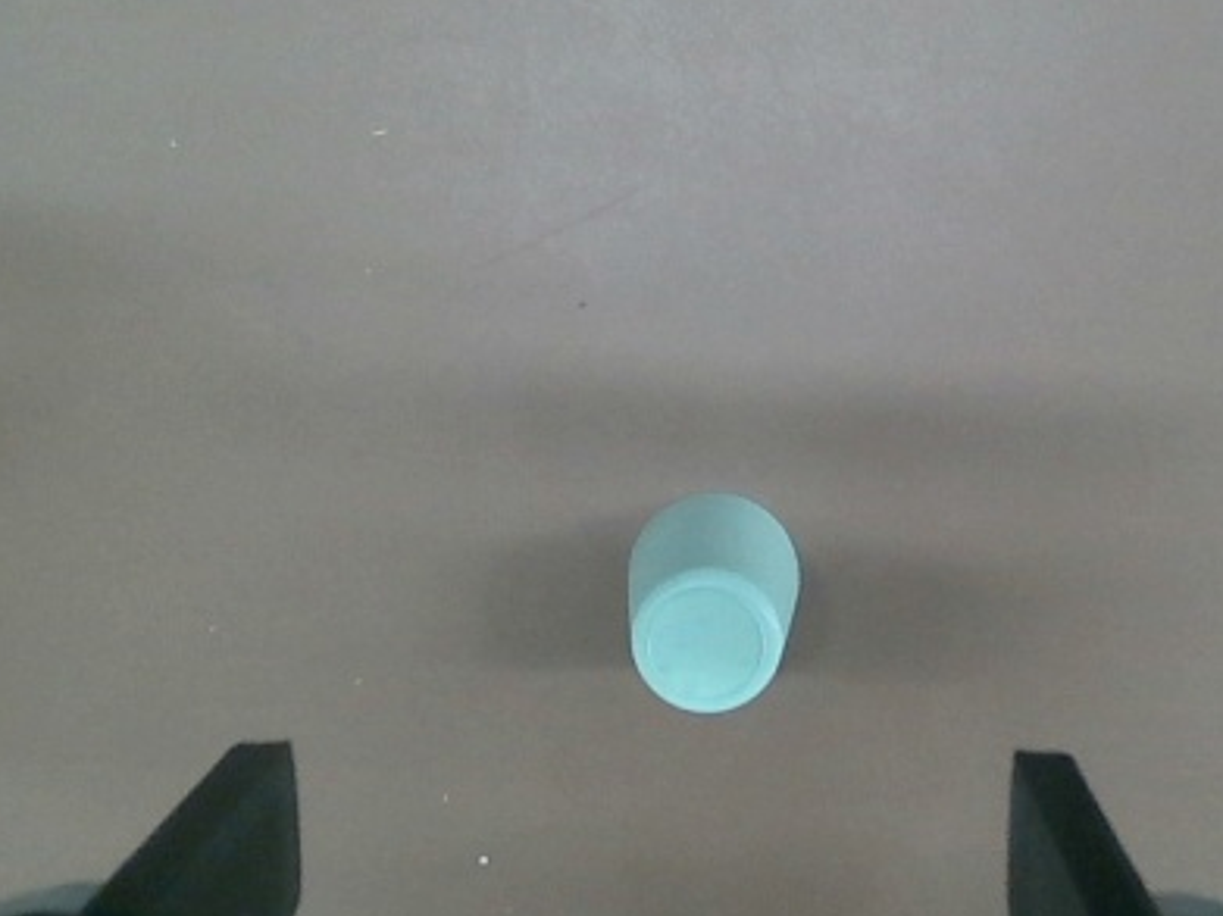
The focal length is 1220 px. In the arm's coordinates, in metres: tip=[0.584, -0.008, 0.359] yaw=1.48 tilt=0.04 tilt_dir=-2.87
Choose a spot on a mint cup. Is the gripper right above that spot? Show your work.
Mint cup: at (714, 570)
Going straight down, the gripper lands at: (725, 413)
Offset right in the image ≈ -0.003 m
Offset up in the image ≈ -0.047 m
Image right, in the arm's axes = (cos(yaw), sin(yaw)) = (cos(1.48), sin(1.48)) = (0.091, 0.996)
Image up, in the arm's axes = (-sin(yaw), cos(yaw)) = (-0.996, 0.091)
Move = offset right × image right + offset up × image up = -0.003 × (0.091, 0.996) + (-0.047) × (-0.996, 0.091) = (0.047, -0.007) m
Goal = tip + move = (0.584, -0.008) + (0.047, -0.007) = (0.631, -0.015) m
Length of the move = √(0.047² + (-0.007)²) = 0.048 m
Lined up (within 0.02 m)? 0.048 ≥ 0.02, so no
